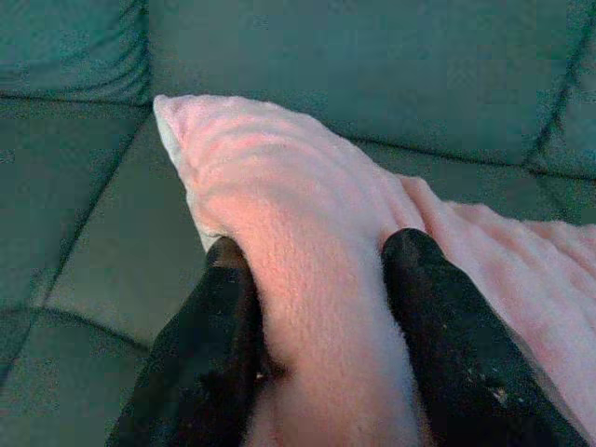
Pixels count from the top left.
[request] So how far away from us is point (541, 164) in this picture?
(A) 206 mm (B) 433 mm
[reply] (B) 433 mm
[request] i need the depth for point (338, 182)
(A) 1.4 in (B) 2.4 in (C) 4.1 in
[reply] (C) 4.1 in
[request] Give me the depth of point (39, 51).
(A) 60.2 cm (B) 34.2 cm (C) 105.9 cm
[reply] (B) 34.2 cm
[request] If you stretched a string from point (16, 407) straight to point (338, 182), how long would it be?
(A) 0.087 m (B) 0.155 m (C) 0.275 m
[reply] (C) 0.275 m
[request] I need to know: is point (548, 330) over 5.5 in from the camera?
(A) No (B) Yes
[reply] (A) No
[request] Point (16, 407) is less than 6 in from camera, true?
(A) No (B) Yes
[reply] (A) No
